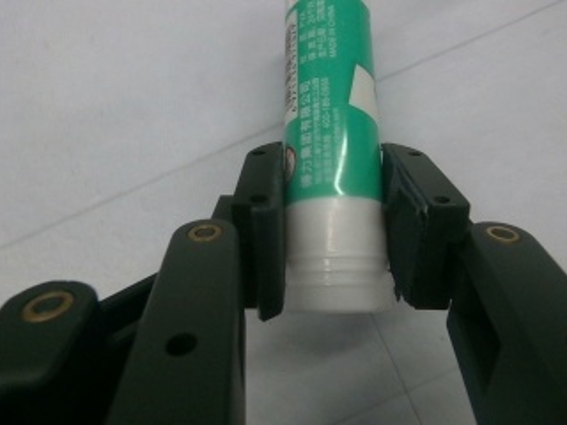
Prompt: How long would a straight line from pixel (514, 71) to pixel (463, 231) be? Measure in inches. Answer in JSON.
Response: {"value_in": 3.4}

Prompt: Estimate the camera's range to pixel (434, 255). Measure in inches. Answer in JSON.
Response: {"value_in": 2.8}

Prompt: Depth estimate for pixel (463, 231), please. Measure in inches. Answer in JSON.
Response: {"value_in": 2.8}

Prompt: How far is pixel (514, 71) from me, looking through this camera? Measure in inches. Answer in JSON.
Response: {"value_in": 4.9}

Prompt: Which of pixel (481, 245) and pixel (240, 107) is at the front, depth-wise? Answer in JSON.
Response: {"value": "pixel (481, 245)"}

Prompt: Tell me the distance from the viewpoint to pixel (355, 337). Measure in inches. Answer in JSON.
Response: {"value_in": 4.5}

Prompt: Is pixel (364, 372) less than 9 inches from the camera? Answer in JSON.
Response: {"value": true}

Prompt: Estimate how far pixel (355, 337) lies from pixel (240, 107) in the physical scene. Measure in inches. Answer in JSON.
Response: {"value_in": 3.4}

